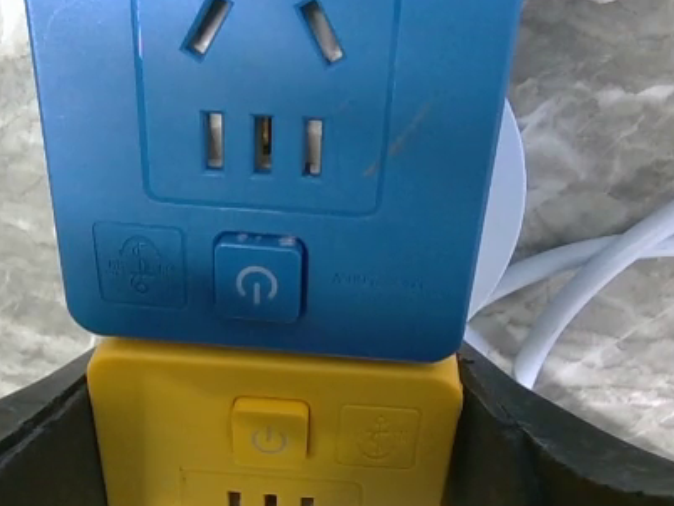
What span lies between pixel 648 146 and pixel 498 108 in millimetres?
107

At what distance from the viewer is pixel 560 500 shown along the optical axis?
67 millimetres

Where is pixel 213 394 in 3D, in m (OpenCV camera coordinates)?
(-0.019, 0.022, 0.100)

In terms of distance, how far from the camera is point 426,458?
10.4 centimetres

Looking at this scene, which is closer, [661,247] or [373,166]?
[373,166]

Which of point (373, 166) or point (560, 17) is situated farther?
point (560, 17)

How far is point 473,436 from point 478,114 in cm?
4.9

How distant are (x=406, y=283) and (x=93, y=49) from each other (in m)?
0.051

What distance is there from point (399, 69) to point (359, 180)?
15 millimetres

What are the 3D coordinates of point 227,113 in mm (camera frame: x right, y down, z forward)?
(-14, -18, 83)

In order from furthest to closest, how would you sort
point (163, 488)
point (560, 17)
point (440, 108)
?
1. point (560, 17)
2. point (163, 488)
3. point (440, 108)

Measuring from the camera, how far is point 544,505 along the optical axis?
72 mm

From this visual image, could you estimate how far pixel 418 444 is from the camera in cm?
10.3

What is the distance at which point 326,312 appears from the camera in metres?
0.094

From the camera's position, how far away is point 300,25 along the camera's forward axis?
3.08 inches

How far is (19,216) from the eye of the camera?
189 mm

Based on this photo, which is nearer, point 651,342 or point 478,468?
point 478,468

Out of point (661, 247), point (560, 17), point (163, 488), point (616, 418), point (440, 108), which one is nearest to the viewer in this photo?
point (440, 108)

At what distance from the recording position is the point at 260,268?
0.296ft

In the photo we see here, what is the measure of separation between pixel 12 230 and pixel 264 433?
0.128 m

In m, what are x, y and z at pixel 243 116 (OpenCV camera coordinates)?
(-0.012, -0.017, 0.083)

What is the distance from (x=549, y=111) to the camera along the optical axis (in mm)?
168

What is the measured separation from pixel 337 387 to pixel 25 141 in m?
0.128
